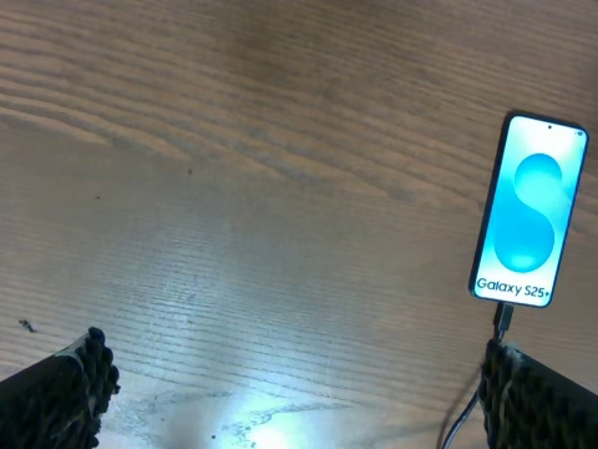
Seen from the camera, the spot at pixel (501, 276) lies at a depth of 343 mm.
In camera coordinates, the spot at pixel (304, 313) has a depth of 334 mm.
The straight-line distance between the spot at pixel (505, 270) and the spot at pixel (501, 276) is 6 mm.
The Euclidean distance from the spot at pixel (131, 429) to the spot at pixel (471, 252) measures 319 mm.
